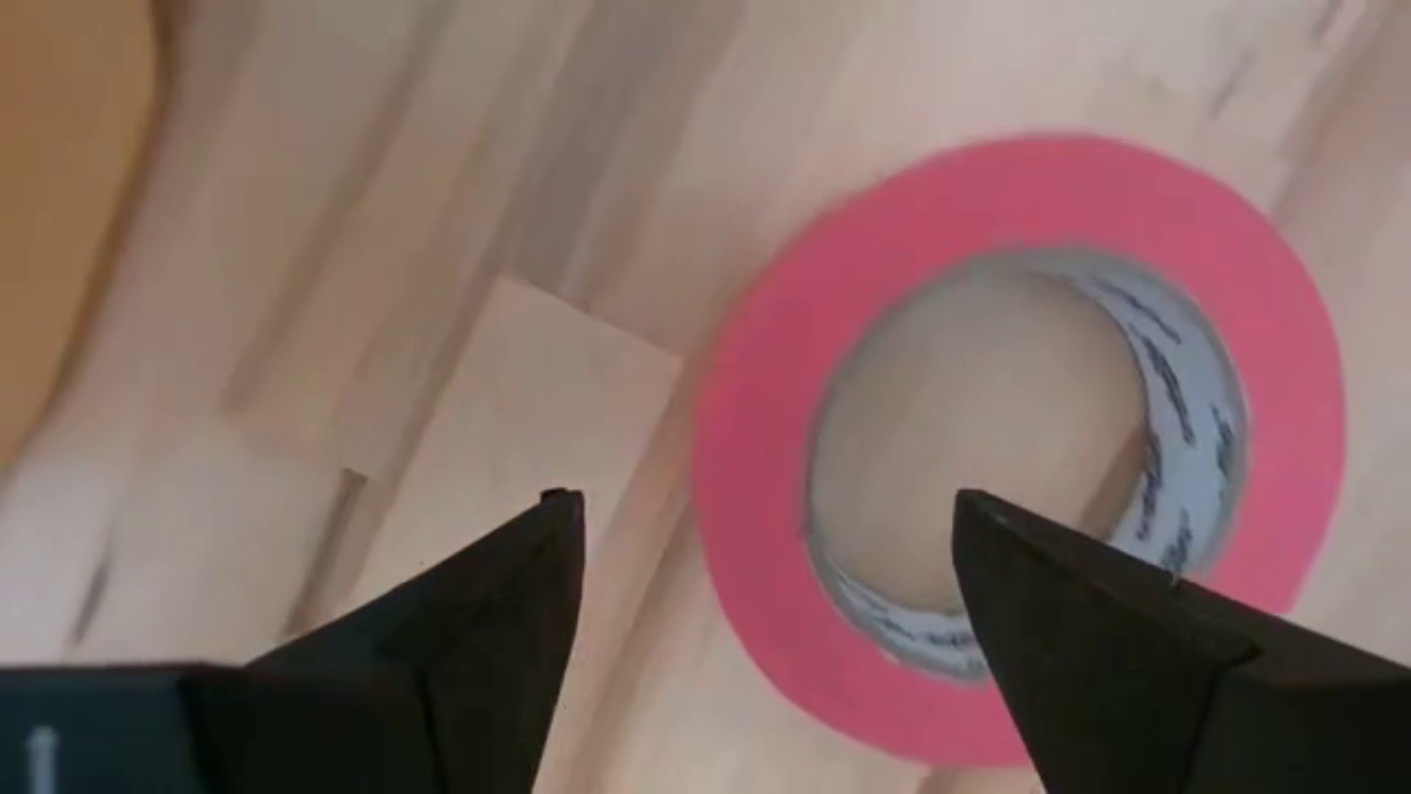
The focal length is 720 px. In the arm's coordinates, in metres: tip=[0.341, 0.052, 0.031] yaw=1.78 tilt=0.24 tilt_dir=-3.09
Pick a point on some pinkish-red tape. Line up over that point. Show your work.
Pinkish-red tape: at (1019, 431)
Where the gripper would land: (765, 501)
Gap right in the image ≈ 0.058 m
Gap up in the image ≈ 0.008 m
Image right, in the arm's axes = (cos(yaw), sin(yaw)) = (cos(1.78), sin(1.78)) = (-0.208, 0.978)
Image up, in the arm's axes = (-sin(yaw), cos(yaw)) = (-0.978, -0.208)
Move = gap right × image right + gap up × image up = 0.058 × (-0.208, 0.978) + 0.008 × (-0.978, -0.208) = (-0.020, 0.055) m
New position = tip + move = (0.341, 0.052) + (-0.020, 0.055) = (0.321, 0.107) m
Length of the move = √((-0.020)² + 0.055²) = 0.059 m
Lined up before the move (within 0.02 m)? 0.059 ≥ 0.02, so no
